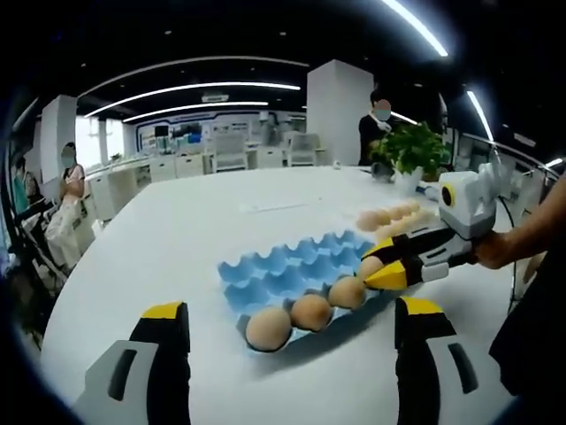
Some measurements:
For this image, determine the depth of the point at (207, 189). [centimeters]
68.8 centimeters.

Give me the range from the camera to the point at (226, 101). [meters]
5.048 meters.

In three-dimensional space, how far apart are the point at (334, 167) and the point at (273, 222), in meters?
0.835 meters.

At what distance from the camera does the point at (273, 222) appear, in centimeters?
42.7 centimeters.

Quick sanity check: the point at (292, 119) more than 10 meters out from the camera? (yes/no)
No.

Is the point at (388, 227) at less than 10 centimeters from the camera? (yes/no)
No.

